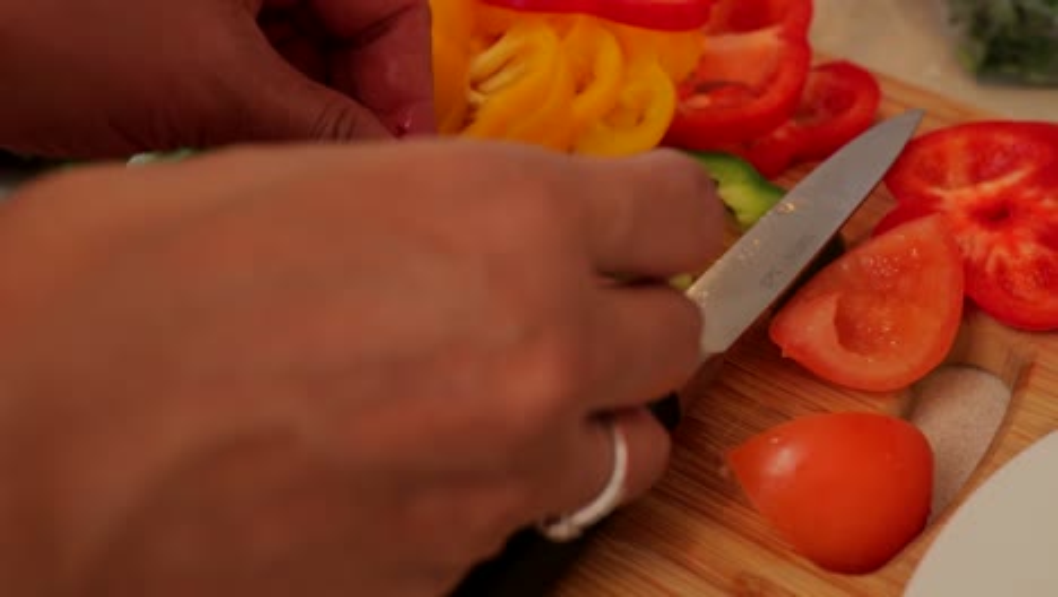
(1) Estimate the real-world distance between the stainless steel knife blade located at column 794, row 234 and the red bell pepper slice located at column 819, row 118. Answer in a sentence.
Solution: The distance separating the stainless steel knife blade located at column 794, row 234 and the red bell pepper slice located at column 819, row 118 is roughly 9.7 cm.
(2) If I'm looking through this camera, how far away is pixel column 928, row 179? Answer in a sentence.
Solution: The z-distance from the camera to pixel column 928, row 179 is 62.4 cm.
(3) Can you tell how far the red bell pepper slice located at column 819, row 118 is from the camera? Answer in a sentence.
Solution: The red bell pepper slice located at column 819, row 118 has a depth from the camera of 66.5 cm.
